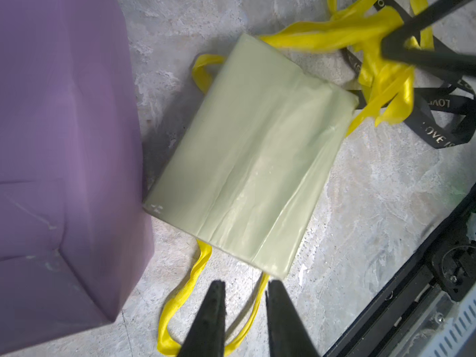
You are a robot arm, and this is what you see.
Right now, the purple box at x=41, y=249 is 9.2cm from the gripper tips.
